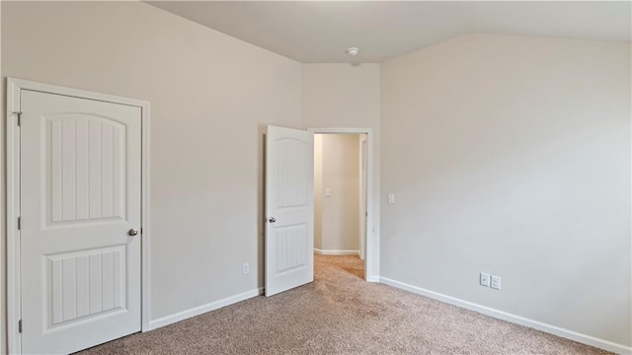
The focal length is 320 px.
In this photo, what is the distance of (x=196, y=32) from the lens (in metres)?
3.03

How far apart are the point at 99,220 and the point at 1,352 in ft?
3.19

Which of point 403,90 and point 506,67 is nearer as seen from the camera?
point 506,67

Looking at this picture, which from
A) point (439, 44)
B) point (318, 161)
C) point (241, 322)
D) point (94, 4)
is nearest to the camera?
point (94, 4)

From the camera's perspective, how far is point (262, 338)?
8.70ft

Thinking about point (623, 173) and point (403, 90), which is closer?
point (623, 173)

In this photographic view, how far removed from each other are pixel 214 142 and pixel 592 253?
3410mm

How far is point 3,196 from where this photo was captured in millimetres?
2084

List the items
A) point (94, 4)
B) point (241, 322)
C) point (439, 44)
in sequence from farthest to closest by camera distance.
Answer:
point (439, 44) > point (241, 322) > point (94, 4)

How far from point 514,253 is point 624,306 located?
0.78 m

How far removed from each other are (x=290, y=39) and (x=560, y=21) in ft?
7.56

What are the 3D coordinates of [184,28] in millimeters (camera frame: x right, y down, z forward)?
(-1198, -1360, 2945)

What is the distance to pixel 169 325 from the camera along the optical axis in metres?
2.85

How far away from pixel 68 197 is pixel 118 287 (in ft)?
2.64

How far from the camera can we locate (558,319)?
275 cm

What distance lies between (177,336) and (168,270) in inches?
21.9

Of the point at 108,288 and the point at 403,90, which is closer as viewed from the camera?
the point at 108,288

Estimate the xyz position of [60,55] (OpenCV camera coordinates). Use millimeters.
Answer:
(-1805, -862, 2291)

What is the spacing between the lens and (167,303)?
2.89 m

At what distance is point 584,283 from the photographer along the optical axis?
2.63 metres

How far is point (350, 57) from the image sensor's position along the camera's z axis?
151 inches

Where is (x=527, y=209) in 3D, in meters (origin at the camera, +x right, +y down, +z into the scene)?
(1.89, 0.29, 2.89)

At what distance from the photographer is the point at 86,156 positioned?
2418 mm
